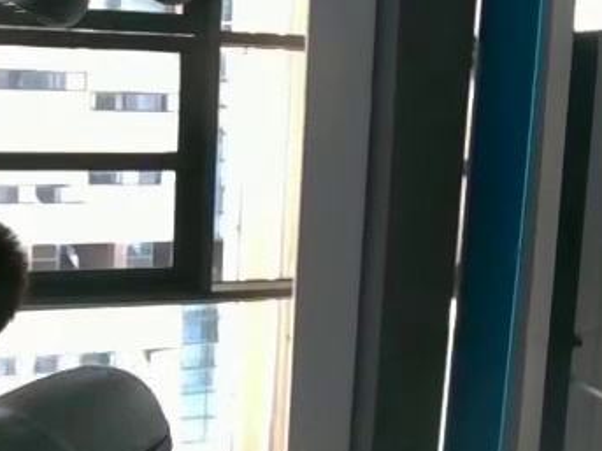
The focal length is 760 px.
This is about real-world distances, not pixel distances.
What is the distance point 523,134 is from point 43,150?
1693 mm

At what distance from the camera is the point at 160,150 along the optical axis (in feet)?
9.261

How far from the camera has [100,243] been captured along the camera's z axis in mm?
2811

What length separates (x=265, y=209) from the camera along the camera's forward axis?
9.802ft

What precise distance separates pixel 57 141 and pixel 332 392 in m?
1.316

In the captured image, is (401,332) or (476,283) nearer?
(476,283)

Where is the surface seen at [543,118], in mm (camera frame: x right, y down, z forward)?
(511, -235, 1744)

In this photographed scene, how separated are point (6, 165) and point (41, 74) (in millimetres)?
356

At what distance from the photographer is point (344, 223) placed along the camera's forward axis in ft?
8.634

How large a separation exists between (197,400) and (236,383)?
0.559ft

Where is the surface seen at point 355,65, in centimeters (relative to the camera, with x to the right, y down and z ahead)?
(17.0, -52.8, 254.3)

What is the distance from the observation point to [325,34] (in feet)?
8.170

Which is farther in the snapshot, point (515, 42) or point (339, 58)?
point (339, 58)

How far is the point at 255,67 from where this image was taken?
2865 mm

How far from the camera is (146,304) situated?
292.7cm

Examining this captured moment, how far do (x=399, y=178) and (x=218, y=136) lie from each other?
0.711 m

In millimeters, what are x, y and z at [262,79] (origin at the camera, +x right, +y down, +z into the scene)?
(-153, -554, 2884)

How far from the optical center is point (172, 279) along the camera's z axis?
9.654 ft

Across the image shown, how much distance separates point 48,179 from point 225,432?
1.266m

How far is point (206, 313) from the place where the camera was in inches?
119.31

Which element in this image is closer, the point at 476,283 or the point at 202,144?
the point at 476,283
